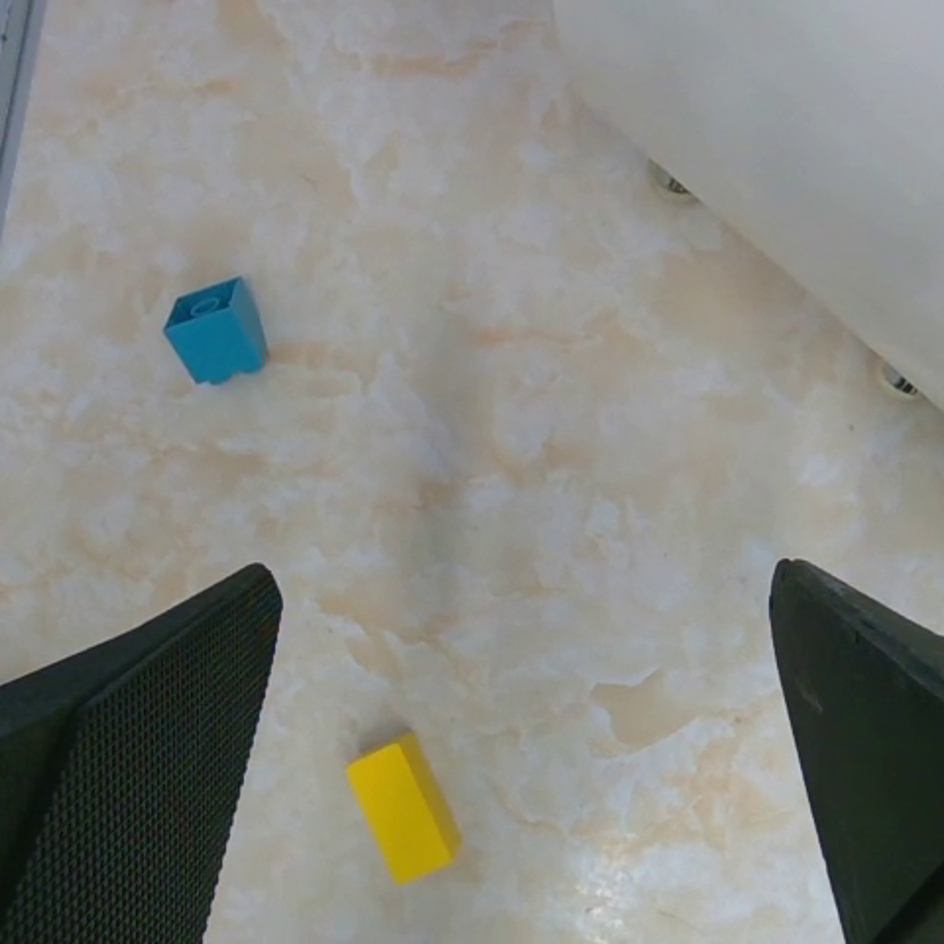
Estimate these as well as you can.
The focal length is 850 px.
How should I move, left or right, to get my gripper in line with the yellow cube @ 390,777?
Looks like left.

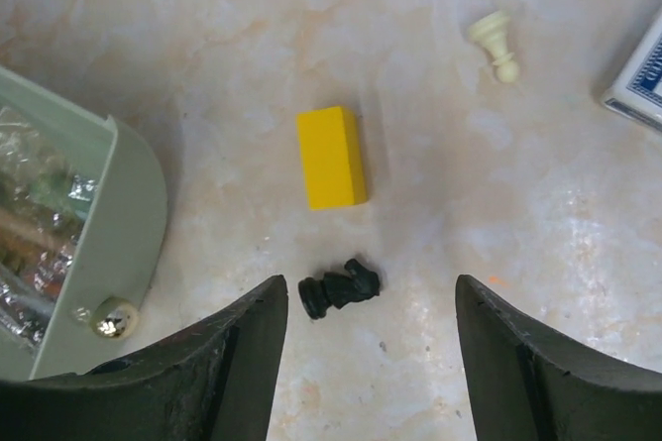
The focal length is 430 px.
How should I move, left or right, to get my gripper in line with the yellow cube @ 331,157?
Looks like left.

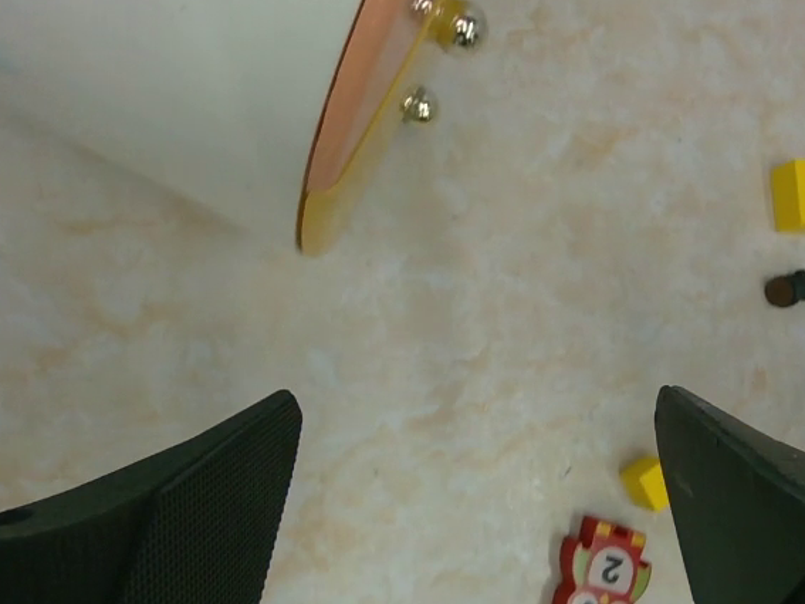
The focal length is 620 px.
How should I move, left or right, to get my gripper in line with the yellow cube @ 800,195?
Looks like right.

